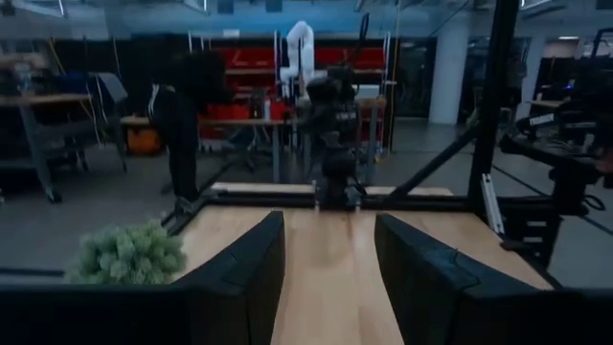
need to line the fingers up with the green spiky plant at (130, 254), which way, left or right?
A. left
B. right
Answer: A. left
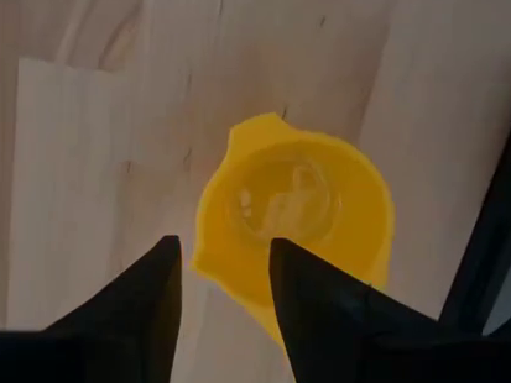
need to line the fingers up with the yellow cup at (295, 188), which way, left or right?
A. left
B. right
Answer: B. right
